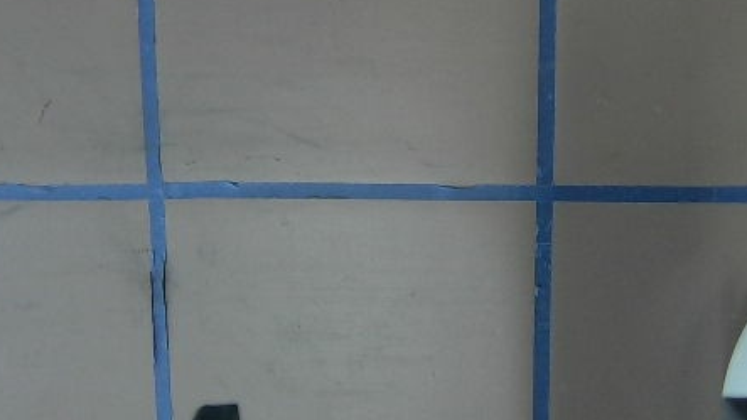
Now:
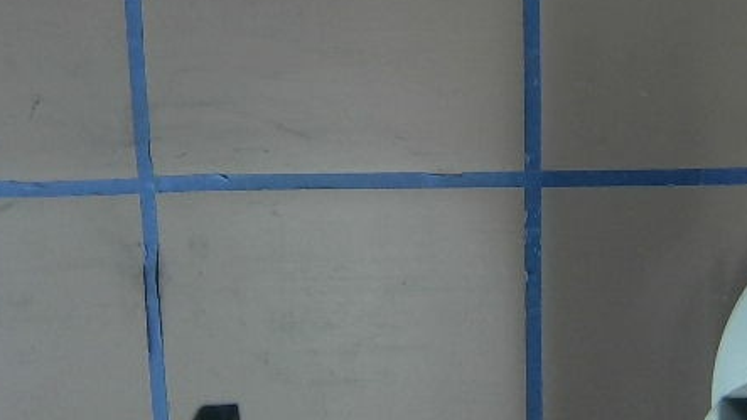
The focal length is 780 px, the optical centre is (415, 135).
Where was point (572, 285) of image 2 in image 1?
[582, 301]
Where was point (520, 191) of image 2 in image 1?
[532, 205]
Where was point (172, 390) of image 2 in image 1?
[177, 397]
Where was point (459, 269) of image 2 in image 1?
[468, 281]
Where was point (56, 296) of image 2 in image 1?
[62, 300]
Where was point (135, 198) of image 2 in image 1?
[144, 204]
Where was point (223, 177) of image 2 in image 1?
[233, 185]
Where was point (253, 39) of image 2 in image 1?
[267, 47]
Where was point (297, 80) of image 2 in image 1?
[310, 88]
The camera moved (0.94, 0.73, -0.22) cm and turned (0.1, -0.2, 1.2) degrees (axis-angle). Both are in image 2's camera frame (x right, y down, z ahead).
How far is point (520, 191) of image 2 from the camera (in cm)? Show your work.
Same point in image 1: (532, 205)
Lens distortion: small
With the camera's turn undone = (532, 205) rotated by (-0.1, 0.2, -1.2) degrees = (536, 204)
Shift in x = 536 - 520 = 16 px
Pixels from centre = 536 - 415 = 121 px
Depth = (focal length * move right - pixels from centre * move ahead) / shift = (780 * 0.94 - 121 * (-0.22)) / 16 = (733.2 - (-26.62)) / 16 = 759.82 / 16 = 47.5 cm
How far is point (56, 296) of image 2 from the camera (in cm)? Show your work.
Same point in image 1: (62, 300)
Lens distortion: small
With the camera's turn undone = (62, 300) rotated by (-0.1, 0.2, -1.2) degrees = (69, 308)
Shift in x = 69 - 56 = 13 px
Pixels from centre = 69 - 415 = -346 px
Depth = (focal length * move right - pixels from centre * move ahead) / shift = (780 * 0.94 - (-346) * (-0.22)) / 13 = (733.2 - 76.12) / 13 = 657.08 / 13 = 50.5 cm
